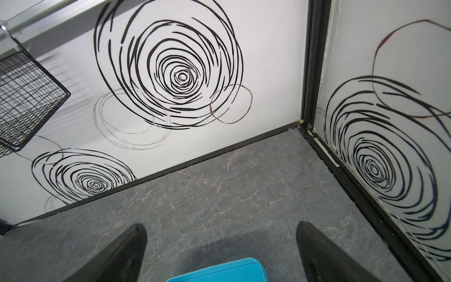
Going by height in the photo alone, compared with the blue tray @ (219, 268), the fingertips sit higher.
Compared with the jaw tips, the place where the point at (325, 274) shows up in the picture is lower.
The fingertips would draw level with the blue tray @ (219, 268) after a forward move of 9 cm.
